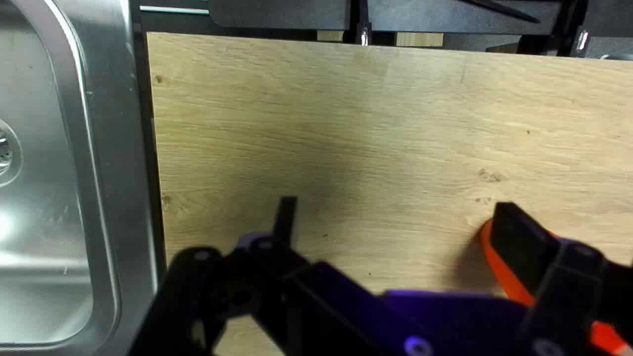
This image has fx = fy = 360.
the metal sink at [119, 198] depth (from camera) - 38.3 centimetres.
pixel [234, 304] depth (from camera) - 11.6 centimetres.
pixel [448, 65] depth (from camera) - 34.0 centimetres.
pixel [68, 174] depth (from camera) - 38.7 centimetres.
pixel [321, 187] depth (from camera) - 37.9 centimetres.
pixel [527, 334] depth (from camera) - 7.3 centimetres.
